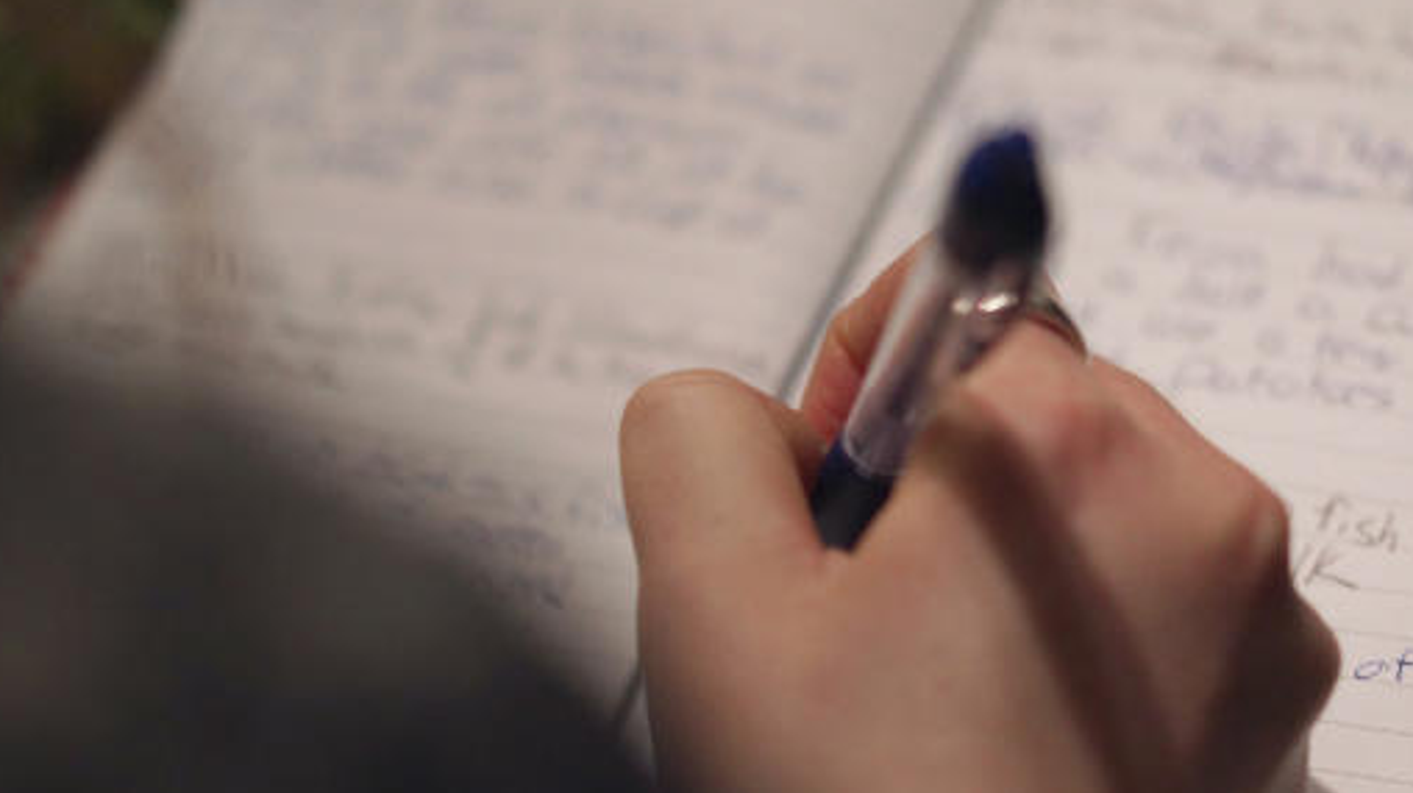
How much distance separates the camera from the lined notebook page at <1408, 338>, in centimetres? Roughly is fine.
~43 cm
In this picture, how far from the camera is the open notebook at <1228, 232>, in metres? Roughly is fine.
~0.46 m
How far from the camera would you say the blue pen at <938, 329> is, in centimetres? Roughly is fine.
~35 cm
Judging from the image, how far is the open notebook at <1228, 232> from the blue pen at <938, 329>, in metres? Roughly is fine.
~0.12 m
